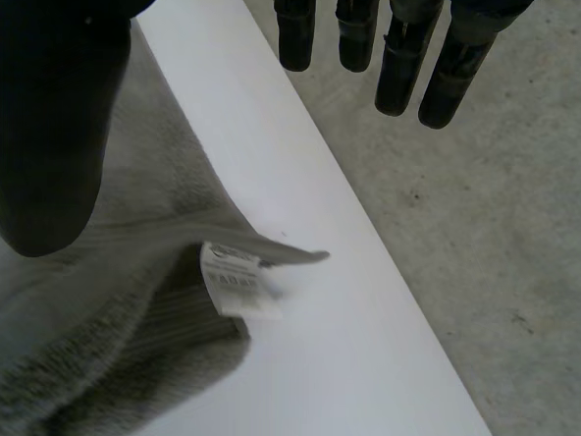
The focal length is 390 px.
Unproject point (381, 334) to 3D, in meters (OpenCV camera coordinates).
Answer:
(0.103, 0.132, 0.445)

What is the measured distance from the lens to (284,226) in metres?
0.412

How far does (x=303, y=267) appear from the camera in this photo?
0.401 meters

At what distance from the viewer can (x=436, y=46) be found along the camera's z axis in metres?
0.531

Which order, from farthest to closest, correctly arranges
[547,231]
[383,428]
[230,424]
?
[547,231] → [383,428] → [230,424]

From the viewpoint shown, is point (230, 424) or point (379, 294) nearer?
point (230, 424)

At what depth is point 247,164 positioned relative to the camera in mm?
422

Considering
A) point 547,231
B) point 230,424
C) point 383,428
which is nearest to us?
point 230,424

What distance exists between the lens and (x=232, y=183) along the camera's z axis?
1.252 feet

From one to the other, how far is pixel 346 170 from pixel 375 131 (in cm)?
7.4

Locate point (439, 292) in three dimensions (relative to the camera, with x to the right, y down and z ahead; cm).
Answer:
(20.9, 10.4, 55.0)

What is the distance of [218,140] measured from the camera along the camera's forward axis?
40.4 cm

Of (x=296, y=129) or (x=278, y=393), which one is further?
(x=296, y=129)

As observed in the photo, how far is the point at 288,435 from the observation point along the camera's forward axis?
270mm

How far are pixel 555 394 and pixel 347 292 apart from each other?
29.4cm

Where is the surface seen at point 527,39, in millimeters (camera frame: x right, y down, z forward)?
(292, -219, 475)

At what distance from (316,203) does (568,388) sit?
0.375 metres

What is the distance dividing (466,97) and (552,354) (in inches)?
13.37

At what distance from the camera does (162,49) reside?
41.9cm

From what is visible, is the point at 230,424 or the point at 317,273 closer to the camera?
the point at 230,424

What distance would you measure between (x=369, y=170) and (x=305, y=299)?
290mm

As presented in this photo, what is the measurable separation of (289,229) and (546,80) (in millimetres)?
362

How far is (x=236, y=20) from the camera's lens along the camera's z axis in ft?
2.058
